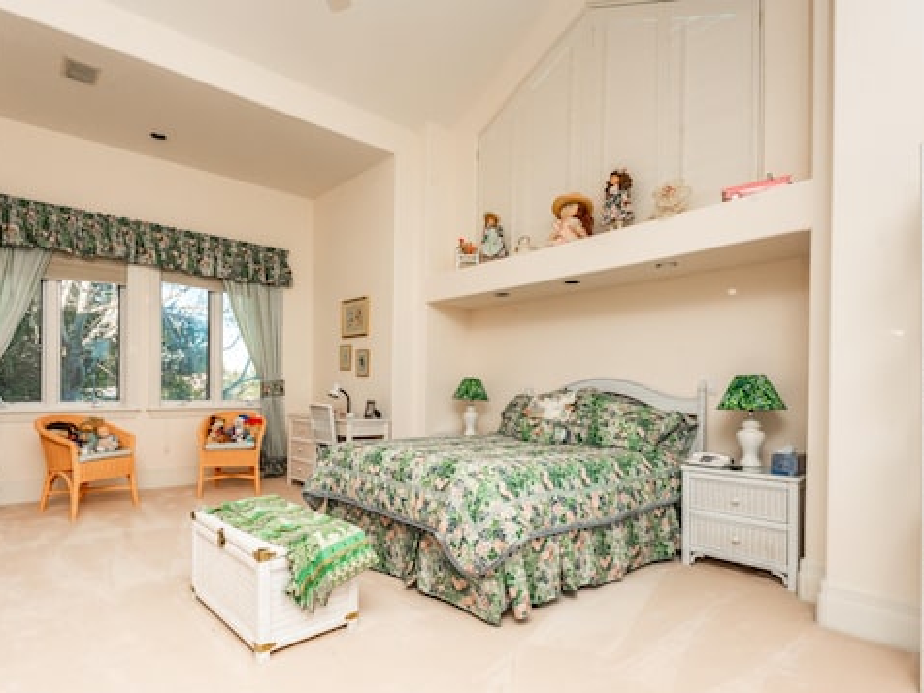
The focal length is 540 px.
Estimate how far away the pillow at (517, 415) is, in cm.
431.4
